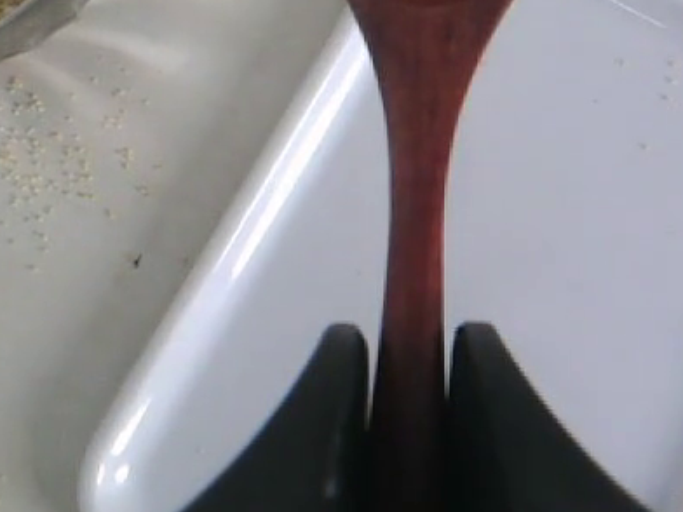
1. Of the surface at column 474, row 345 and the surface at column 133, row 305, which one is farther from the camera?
surface at column 133, row 305
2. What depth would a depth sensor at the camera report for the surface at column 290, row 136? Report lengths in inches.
11.9
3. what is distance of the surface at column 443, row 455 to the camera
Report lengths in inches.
4.1
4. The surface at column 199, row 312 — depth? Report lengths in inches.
12.0
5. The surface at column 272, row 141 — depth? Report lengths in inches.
12.1
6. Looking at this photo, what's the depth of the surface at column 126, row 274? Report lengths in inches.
12.3
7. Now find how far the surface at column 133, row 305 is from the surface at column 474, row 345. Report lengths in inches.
8.7
